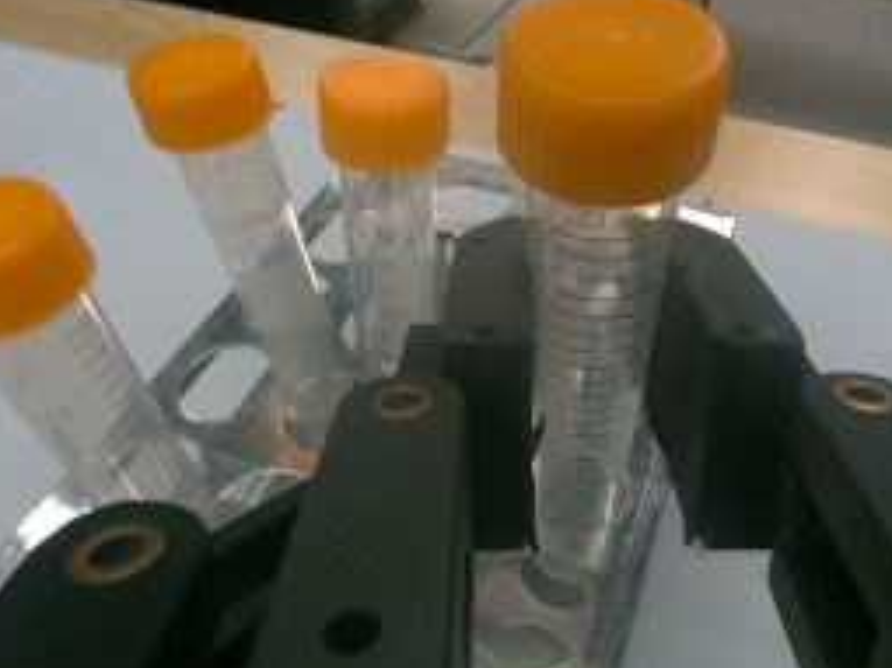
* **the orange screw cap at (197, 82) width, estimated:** 19 mm
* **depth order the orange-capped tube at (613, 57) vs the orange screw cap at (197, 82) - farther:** the orange screw cap
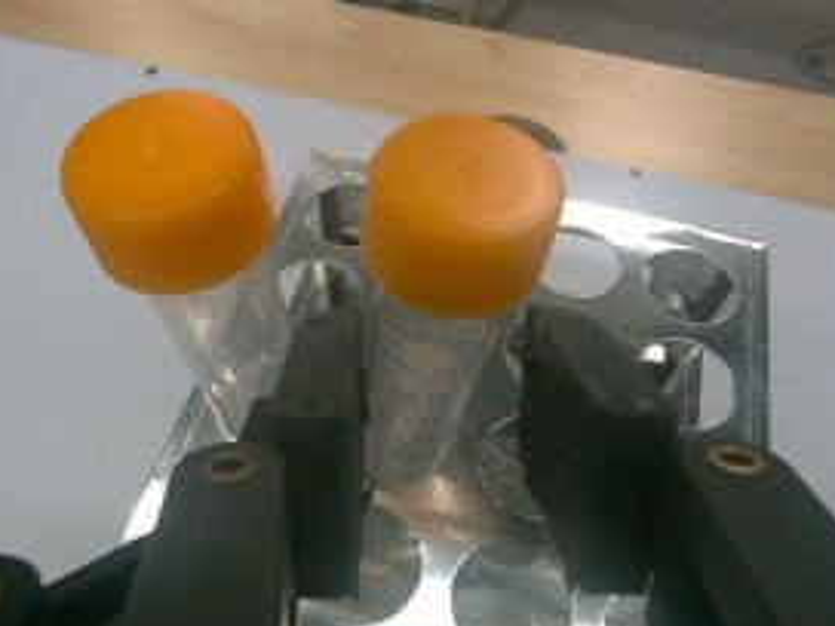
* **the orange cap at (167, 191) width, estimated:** 20 mm
